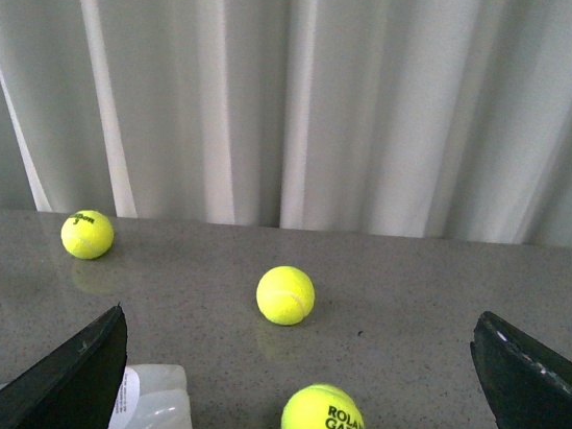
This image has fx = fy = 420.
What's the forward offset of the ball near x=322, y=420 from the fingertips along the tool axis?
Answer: That'd be 125 millimeters.
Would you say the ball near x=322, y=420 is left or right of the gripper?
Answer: Confirmed: right.
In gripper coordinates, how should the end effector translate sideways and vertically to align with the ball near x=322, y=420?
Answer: You'd move 40 millimeters right and 217 millimeters down.
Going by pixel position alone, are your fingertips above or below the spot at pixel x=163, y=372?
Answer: The fingertips appear above the spot at pixel x=163, y=372 in the image.
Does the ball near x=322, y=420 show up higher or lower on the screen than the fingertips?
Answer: In the photo, the ball near x=322, y=420 appears lower than the fingertips.
